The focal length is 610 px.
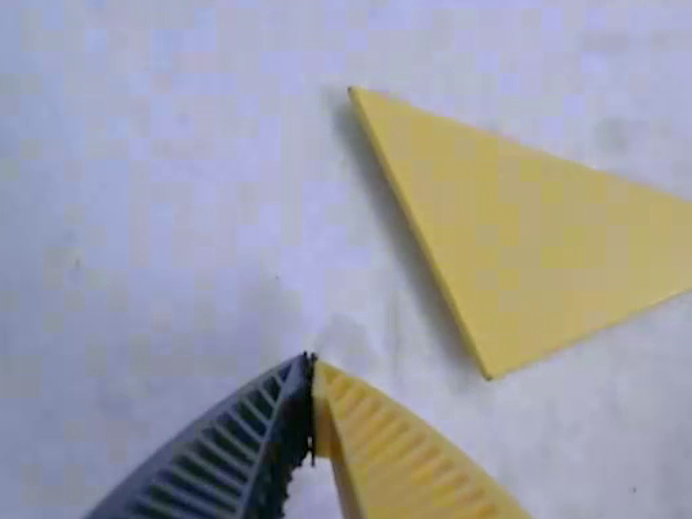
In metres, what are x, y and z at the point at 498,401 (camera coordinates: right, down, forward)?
(0.035, 0.032, 0.138)

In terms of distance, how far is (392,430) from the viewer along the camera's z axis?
104 millimetres

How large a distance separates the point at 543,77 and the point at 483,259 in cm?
4.3

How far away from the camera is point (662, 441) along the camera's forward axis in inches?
5.39

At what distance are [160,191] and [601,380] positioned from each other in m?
0.108

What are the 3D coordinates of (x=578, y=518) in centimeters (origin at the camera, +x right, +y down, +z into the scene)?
(5.3, 5.9, 13.8)

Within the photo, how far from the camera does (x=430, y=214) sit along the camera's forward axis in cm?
12.9

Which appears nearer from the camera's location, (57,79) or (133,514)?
(133,514)

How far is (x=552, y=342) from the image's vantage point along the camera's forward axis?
12.6 centimetres

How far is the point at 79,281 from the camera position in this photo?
0.142 m

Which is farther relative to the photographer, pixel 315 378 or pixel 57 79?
pixel 57 79

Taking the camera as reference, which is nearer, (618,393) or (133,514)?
(133,514)

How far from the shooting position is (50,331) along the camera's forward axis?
143mm

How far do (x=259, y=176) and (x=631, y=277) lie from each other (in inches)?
3.26

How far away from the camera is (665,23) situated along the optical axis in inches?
5.30

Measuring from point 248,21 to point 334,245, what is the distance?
0.177 ft

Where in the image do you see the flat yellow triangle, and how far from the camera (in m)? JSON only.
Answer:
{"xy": [550, 248], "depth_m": 0.128}

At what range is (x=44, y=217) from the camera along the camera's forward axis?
0.467 ft
